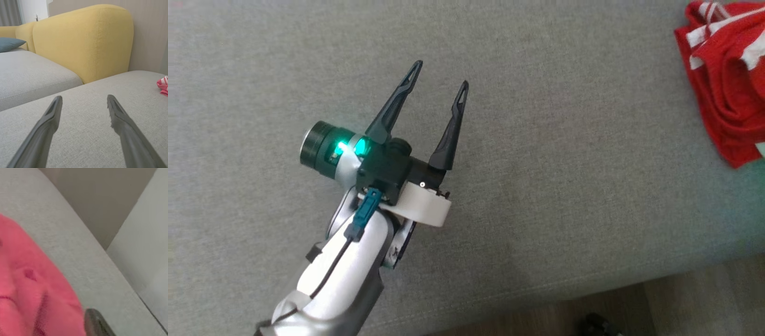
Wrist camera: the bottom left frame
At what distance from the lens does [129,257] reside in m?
0.613

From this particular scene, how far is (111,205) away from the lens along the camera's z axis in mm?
528

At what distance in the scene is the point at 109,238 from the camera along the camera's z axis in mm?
622

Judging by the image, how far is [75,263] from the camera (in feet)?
0.771

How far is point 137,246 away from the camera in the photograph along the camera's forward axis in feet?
1.963

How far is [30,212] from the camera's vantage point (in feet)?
0.883

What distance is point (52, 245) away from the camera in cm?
24.1

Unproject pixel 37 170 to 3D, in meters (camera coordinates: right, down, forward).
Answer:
(-0.067, -0.116, 0.352)

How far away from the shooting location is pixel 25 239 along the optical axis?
0.600ft

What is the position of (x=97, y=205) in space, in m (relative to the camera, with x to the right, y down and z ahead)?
(0.022, -0.088, 0.495)

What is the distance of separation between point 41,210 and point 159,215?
34.0cm

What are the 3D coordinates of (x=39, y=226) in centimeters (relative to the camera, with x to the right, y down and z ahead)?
(-4.9, -2.8, 25.6)

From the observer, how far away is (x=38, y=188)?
0.315 m

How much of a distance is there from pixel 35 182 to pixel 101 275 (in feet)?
0.535
